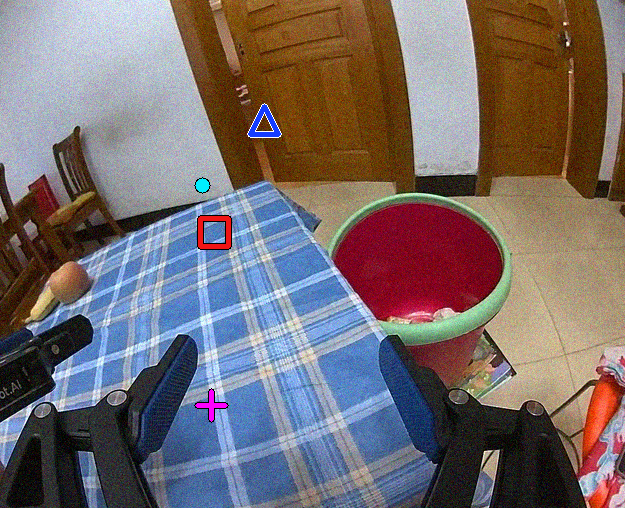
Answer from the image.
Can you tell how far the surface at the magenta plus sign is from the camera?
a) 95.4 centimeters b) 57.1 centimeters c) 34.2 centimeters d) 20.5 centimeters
d)
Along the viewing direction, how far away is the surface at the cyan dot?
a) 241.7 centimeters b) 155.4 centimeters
b)
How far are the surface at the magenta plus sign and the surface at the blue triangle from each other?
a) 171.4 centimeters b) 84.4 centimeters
a)
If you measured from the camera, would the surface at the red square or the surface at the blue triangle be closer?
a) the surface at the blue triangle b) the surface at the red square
b)
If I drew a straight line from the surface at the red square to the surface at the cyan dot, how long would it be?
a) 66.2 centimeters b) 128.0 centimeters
b)
